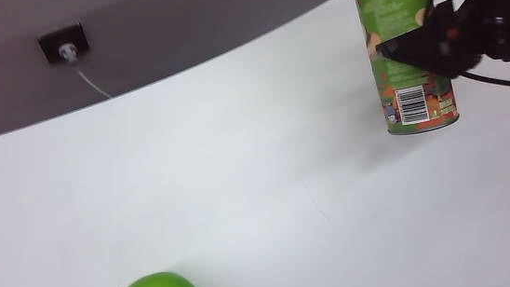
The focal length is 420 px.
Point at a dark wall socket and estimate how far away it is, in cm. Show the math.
Pixel: (63, 41)
Endpoints: (44, 53), (86, 38)
Apparent size = √((86 - 44)² + (53 - 38)²) = 45 px
Actual size ≈ 8.9 cm
Depth = focal length · actual size / apparent size = 420 · 8.9 / 45 = 83.1 cm
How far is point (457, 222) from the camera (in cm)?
47.7
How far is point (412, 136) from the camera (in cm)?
51.6
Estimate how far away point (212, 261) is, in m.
0.427
